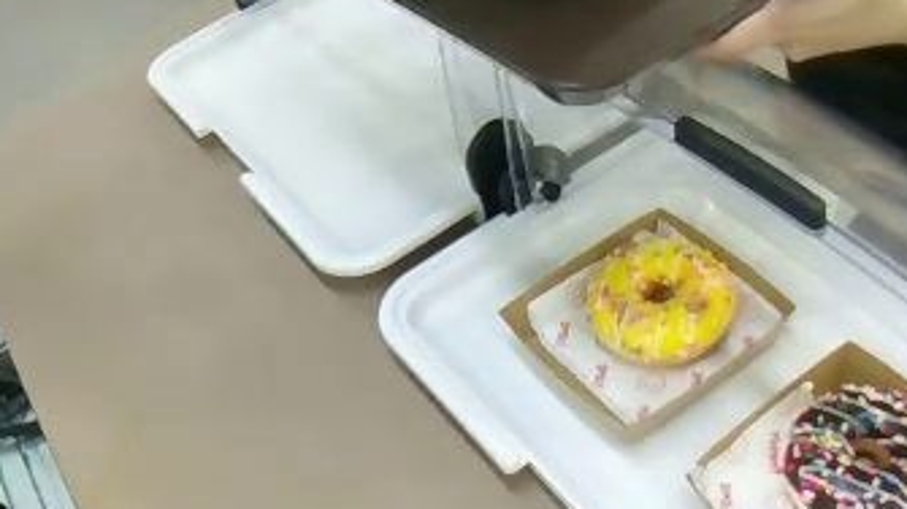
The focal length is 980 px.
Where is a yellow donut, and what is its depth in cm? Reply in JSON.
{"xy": [661, 299], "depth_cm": 60.3}
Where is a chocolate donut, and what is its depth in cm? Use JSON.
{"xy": [865, 453], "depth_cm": 48.5}
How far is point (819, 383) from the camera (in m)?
0.53
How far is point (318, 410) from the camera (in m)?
0.67
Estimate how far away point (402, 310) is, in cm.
66.5
